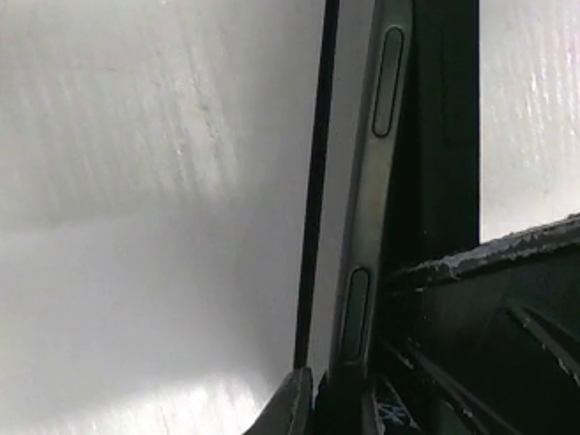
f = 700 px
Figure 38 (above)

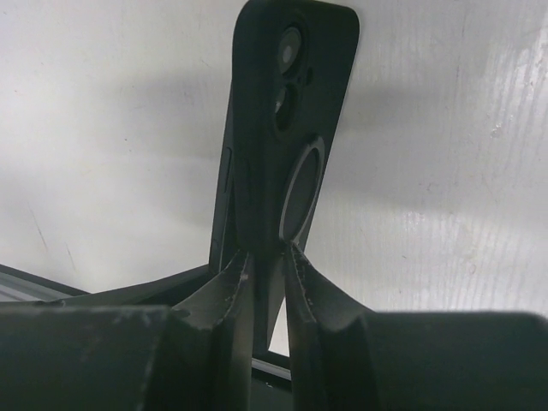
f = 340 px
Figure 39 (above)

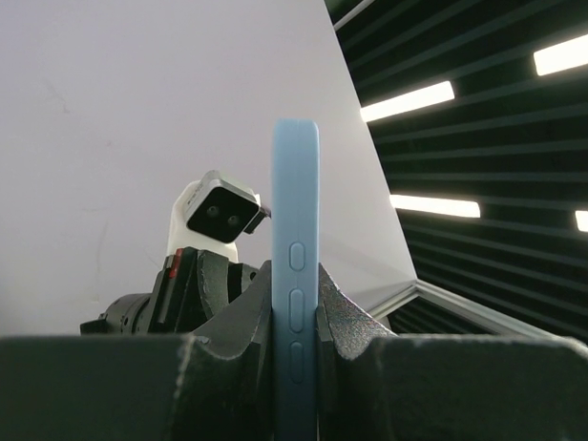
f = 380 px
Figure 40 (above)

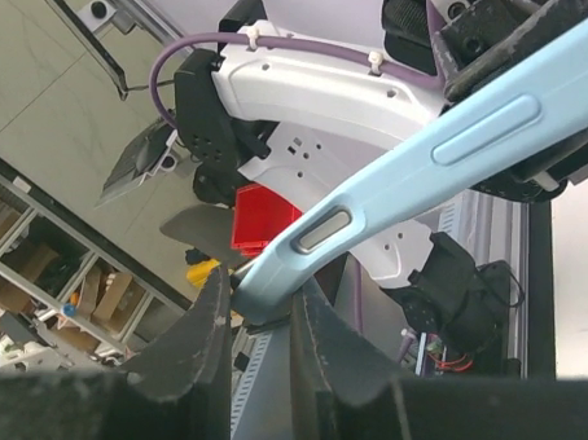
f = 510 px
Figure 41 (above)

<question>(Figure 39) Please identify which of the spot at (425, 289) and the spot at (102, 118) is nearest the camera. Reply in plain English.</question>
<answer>The spot at (425, 289) is nearer.</answer>
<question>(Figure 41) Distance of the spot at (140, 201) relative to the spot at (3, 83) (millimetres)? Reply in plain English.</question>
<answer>Approximately 933 millimetres.</answer>
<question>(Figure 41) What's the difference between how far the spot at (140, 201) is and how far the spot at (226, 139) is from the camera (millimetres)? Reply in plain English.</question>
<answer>Roughly 2463 millimetres farther from the camera.</answer>
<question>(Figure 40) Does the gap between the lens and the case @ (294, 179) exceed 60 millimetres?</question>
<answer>Yes</answer>
